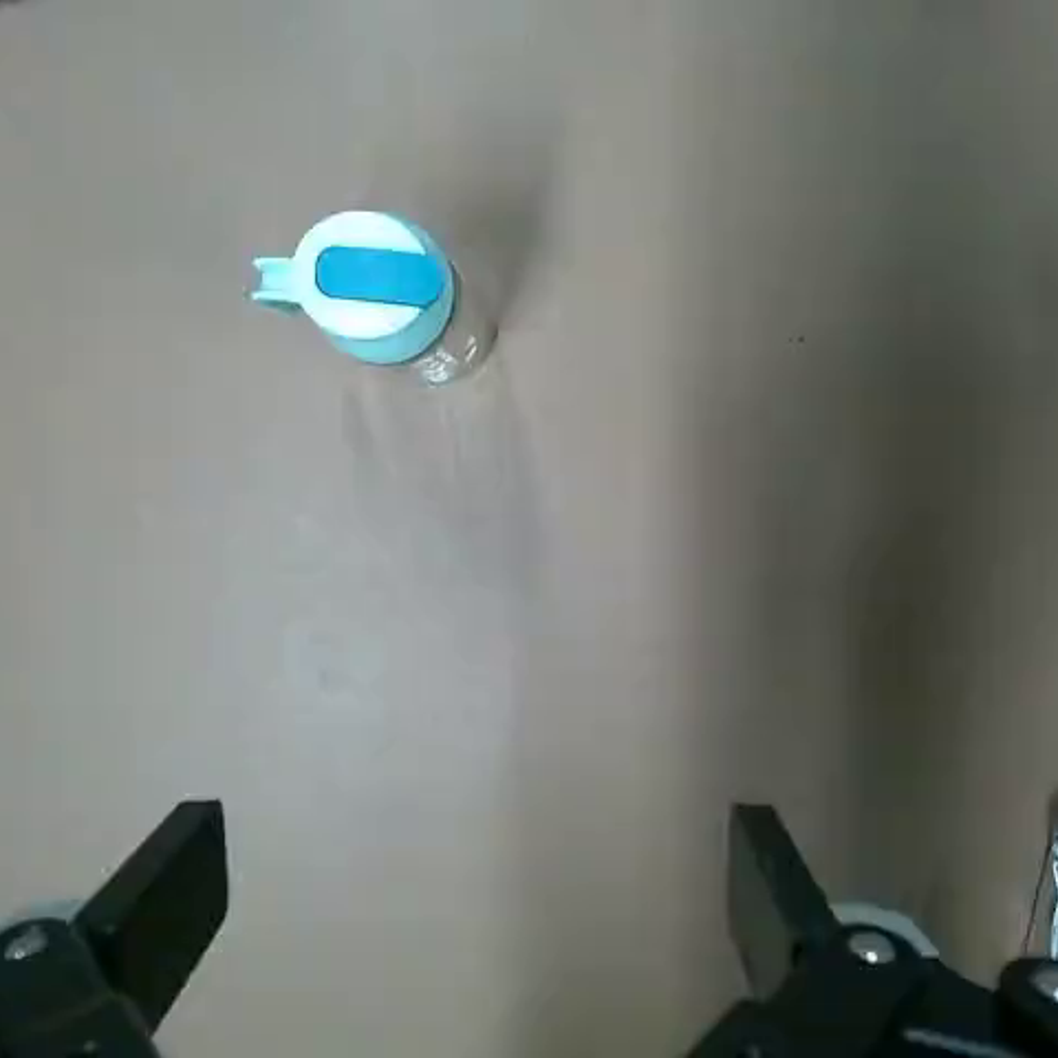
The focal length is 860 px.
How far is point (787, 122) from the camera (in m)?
0.531
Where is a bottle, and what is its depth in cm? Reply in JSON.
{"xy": [371, 276], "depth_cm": 35.9}
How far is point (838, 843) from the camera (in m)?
0.595
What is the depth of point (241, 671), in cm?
59.0
